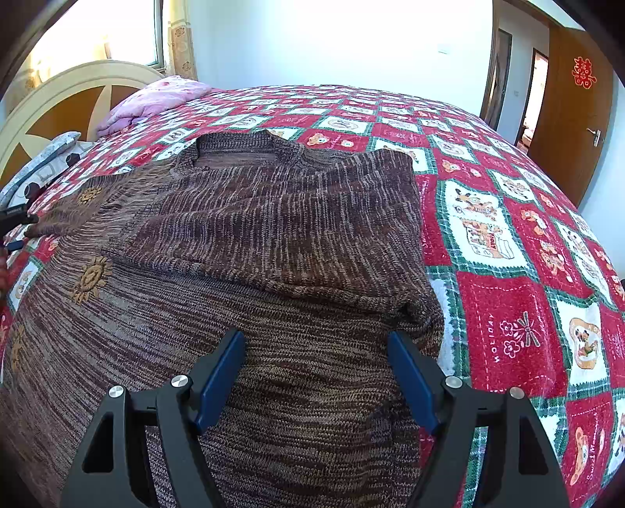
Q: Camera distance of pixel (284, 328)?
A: Approximately 0.117m.
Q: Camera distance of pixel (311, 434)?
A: Approximately 0.082m.
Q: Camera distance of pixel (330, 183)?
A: Approximately 0.196m.
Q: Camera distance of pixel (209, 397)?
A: Approximately 0.065m.
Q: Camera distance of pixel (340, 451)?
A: Approximately 0.076m.
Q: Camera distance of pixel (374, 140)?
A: Approximately 0.308m.
